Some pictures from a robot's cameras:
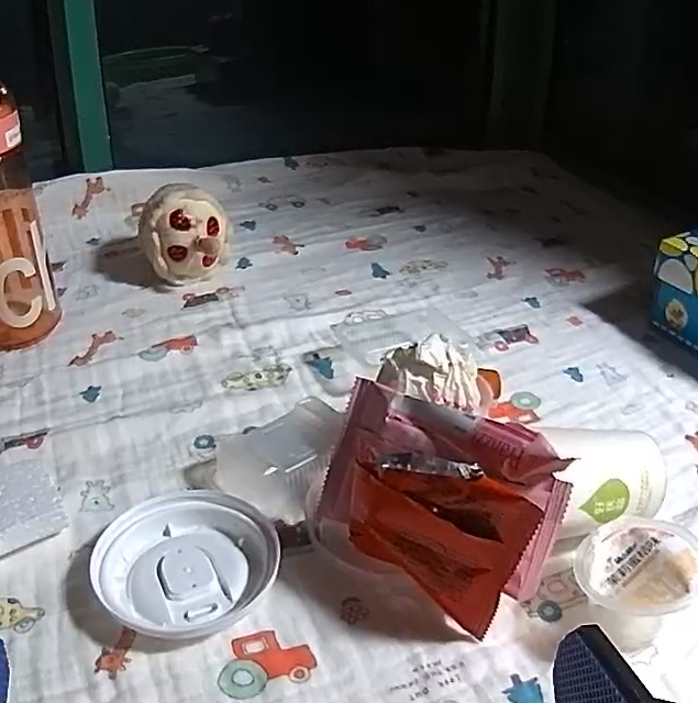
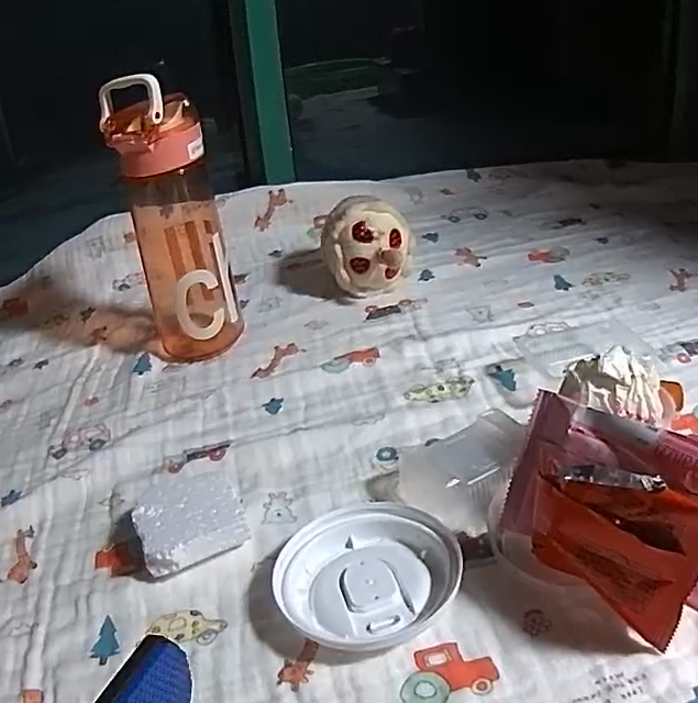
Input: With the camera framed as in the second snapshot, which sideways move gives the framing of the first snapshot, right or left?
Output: right
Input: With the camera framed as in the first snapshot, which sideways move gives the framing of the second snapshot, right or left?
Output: left
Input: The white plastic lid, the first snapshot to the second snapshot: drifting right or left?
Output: right
